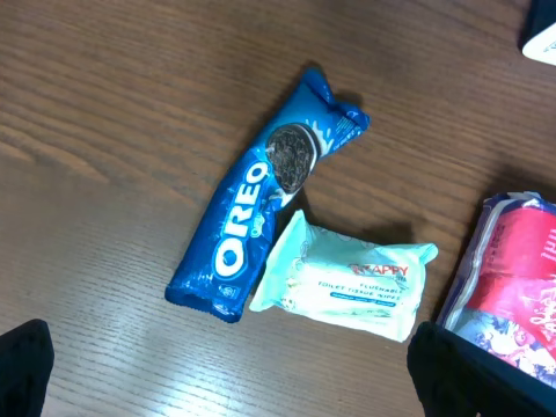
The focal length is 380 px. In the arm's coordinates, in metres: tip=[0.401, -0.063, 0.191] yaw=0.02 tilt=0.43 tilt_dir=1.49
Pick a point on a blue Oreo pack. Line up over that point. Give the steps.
Blue Oreo pack: pixel (316, 122)
Where the gripper would land: (216, 249)
Offset right in the image ~ 0.068 m
Offset up in the image ~ 0.091 m
Image right, in the arm's axes = (cos(yaw), sin(yaw)) = (cos(0.02), sin(0.02)) = (1.000, 0.020)
Image up, in the arm's axes = (-sin(yaw), cos(yaw)) = (-0.020, 1.000)
Move = offset right * image right + offset up * image up = 0.068 * (1.000, 0.020) + 0.091 * (-0.020, 1.000) = (0.066, 0.092) m
Target = tip + move = (0.401, -0.063) + (0.066, 0.092) = (0.467, 0.029) m
Length of the move = sqrt(0.066**2 + 0.092**2) = 0.113 m
Lined up already (within 0.02 m)? 0.113 >= 0.02, so no
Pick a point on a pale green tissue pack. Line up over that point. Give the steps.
Pale green tissue pack: pixel (345, 282)
Where the gripper would land: (216, 249)
Offset right in the image ~ 0.090 m
Offset up in the image ~ -0.021 m
Image right, in the arm's axes = (cos(yaw), sin(yaw)) = (cos(0.02), sin(0.02)) = (1.000, 0.020)
Image up, in the arm's axes = (-sin(yaw), cos(yaw)) = (-0.020, 1.000)
Move = offset right * image right + offset up * image up = 0.090 * (1.000, 0.020) + (-0.021) * (-0.020, 1.000) = (0.090, -0.019) m
Target = tip + move = (0.401, -0.063) + (0.090, -0.019) = (0.491, -0.082) m
Length of the move = sqrt(0.090**2 + (-0.019)**2) = 0.092 m
Lined up already (within 0.02 m)? 0.092 >= 0.02, so no
